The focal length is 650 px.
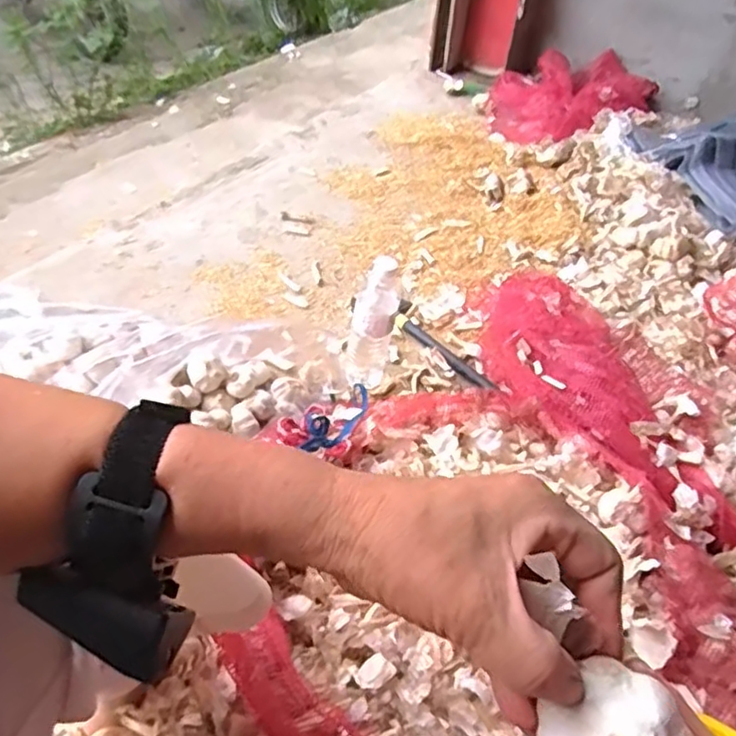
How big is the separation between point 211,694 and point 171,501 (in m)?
0.42

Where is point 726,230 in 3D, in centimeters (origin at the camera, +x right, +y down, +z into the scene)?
(68.1, -26.1, 122.7)

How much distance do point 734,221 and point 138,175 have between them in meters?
1.24

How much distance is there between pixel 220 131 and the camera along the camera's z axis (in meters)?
1.63

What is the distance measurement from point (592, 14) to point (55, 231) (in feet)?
4.61

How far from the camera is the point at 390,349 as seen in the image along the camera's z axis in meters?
1.05

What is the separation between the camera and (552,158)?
1.44 meters

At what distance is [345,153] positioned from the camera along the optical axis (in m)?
1.46

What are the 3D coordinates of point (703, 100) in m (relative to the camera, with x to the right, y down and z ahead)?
(0.829, -0.662, 1.599)

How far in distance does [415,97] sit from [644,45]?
22.90 inches

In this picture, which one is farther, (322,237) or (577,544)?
(322,237)

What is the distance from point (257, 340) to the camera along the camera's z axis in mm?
859

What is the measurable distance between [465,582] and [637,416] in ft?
2.42

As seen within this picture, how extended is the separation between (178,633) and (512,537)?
5.89 inches

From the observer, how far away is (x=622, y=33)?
1.64m

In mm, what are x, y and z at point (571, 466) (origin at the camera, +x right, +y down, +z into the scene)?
(256, 125, 814)

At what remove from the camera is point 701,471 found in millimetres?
851

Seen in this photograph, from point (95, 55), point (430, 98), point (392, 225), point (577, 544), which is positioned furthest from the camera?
point (95, 55)

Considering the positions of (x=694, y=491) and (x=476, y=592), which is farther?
(x=694, y=491)

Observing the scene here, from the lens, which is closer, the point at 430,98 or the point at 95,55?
the point at 430,98

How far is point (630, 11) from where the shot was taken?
1611 millimetres

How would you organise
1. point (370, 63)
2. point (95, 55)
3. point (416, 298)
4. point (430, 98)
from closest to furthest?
point (416, 298), point (430, 98), point (370, 63), point (95, 55)

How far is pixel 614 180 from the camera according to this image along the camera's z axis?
4.376 feet
